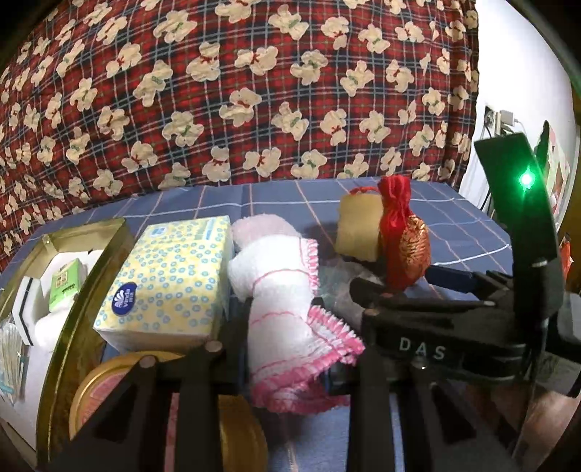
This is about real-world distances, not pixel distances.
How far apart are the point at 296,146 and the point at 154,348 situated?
1.334 feet

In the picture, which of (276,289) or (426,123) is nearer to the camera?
(276,289)

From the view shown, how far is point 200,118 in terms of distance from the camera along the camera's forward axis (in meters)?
0.321

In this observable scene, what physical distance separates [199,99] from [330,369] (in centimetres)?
40.6

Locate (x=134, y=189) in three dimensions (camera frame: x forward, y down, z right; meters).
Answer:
(0.370, -0.121, -0.308)

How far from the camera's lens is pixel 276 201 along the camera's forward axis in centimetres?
35.2

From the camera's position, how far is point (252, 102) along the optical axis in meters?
0.326

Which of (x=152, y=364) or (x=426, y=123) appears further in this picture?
(x=426, y=123)

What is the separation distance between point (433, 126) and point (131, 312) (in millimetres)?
644

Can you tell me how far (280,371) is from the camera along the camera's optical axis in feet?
0.222

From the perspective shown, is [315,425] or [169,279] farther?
[169,279]

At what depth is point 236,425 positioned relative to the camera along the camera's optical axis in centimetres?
7.6

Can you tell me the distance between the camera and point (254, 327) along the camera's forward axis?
0.281 feet

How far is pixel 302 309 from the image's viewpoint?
0.301 feet

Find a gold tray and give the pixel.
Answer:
(73, 327)

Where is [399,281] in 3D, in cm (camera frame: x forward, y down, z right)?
(18.7, 3.1, 10.9)

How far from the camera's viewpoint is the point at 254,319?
0.089m

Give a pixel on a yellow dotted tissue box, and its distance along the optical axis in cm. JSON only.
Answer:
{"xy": [171, 280], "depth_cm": 13.4}

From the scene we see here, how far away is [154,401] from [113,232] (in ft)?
0.839
